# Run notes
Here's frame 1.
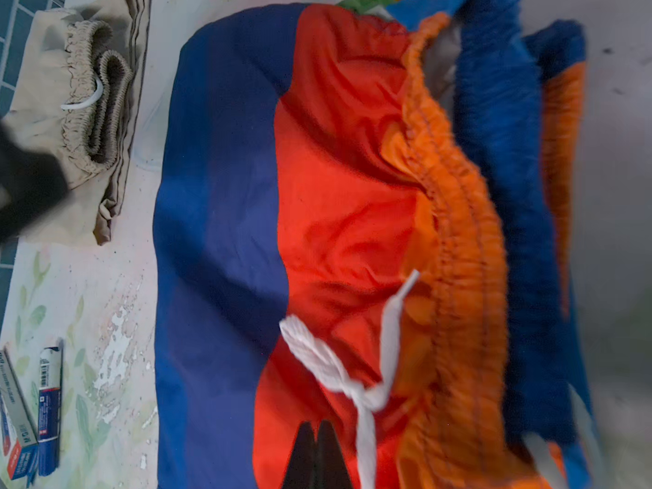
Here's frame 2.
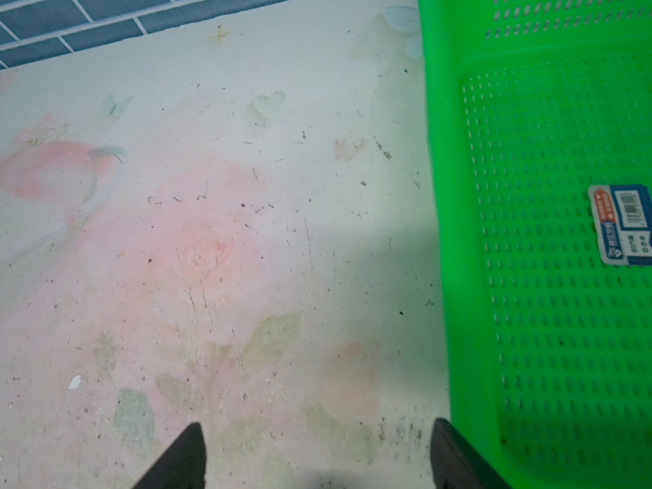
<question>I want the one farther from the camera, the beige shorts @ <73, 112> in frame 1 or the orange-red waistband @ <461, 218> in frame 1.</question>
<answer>The beige shorts.</answer>
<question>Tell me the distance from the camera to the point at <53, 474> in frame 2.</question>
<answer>Approx. 8.4 inches.</answer>
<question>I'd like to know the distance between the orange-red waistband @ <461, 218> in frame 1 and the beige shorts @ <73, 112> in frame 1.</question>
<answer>Approx. 16.6 inches.</answer>
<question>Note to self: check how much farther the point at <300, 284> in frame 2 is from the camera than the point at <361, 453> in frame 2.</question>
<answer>Approx. 1.9 inches.</answer>
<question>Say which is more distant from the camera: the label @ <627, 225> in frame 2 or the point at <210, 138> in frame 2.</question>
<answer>The point at <210, 138> in frame 2.</answer>
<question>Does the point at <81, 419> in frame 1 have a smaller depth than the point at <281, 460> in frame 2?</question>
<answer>No.</answer>
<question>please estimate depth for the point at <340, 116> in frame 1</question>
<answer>Approx. 6.0 inches.</answer>
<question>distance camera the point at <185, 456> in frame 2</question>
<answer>Approx. 3.0 inches.</answer>
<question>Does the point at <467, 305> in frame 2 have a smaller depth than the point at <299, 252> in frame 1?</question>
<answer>Yes.</answer>
